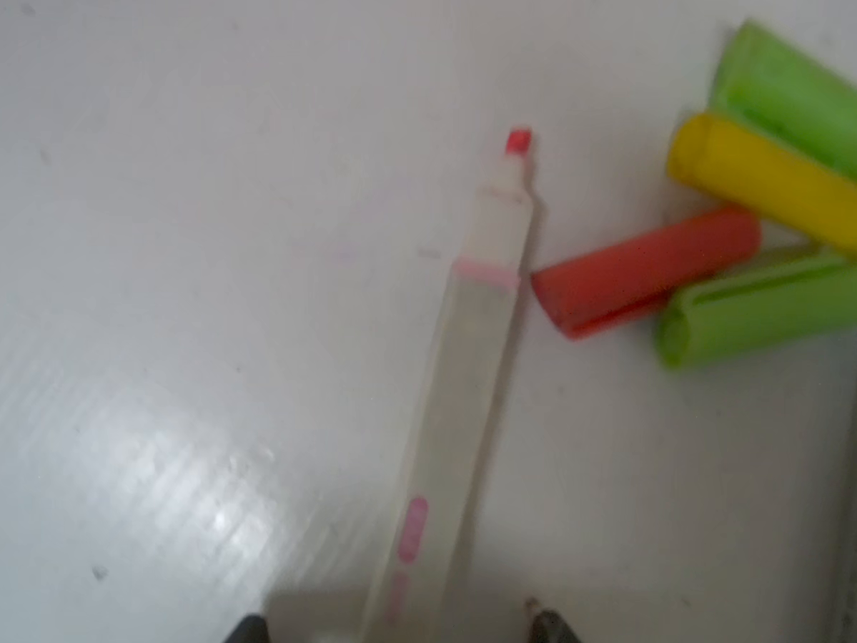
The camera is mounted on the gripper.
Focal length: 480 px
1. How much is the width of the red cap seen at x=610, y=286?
0.014 meters
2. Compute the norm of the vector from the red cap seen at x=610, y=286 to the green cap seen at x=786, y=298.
0.033 meters
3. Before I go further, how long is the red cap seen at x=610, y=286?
0.043 meters
